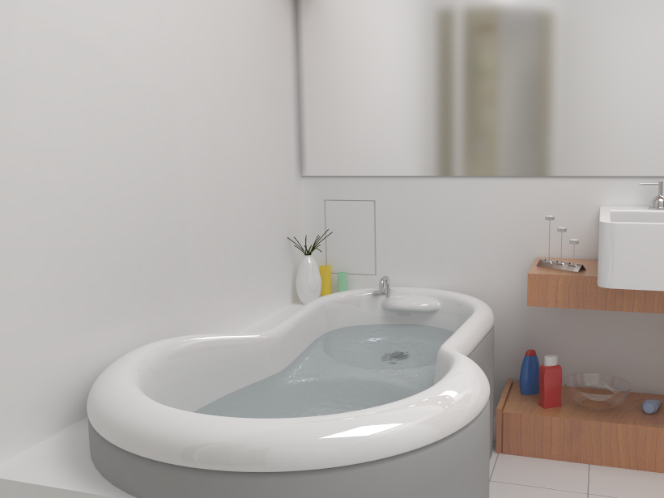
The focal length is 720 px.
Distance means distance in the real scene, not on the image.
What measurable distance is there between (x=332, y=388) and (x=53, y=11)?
1.31 meters

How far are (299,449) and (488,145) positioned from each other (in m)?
1.87

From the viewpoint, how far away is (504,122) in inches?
113

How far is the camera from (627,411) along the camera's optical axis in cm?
266

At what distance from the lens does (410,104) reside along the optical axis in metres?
3.00

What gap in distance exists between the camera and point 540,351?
2974mm

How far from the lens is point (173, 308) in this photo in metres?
2.31

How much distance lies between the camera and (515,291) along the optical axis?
297cm

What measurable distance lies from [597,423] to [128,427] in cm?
178

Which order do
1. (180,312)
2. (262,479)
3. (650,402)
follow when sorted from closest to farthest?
1. (262,479)
2. (180,312)
3. (650,402)

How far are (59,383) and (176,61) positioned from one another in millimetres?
1046

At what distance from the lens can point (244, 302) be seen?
2762 mm

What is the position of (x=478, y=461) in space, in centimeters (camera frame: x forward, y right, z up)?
(164, 34, -49)

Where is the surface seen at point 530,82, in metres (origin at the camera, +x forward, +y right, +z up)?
(2.82, 0.79, 0.66)

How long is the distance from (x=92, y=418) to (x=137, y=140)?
0.84 m

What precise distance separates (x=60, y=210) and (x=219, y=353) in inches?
26.2

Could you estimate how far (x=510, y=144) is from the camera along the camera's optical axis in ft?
9.45

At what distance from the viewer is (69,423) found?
1880 millimetres

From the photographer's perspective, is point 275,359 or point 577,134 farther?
point 577,134

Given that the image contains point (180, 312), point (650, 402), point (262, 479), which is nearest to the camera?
point (262, 479)

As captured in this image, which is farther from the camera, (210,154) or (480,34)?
(480,34)

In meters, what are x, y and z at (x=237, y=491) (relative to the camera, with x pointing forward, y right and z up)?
(1.39, -0.18, -0.47)

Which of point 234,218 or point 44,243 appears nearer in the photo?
point 44,243
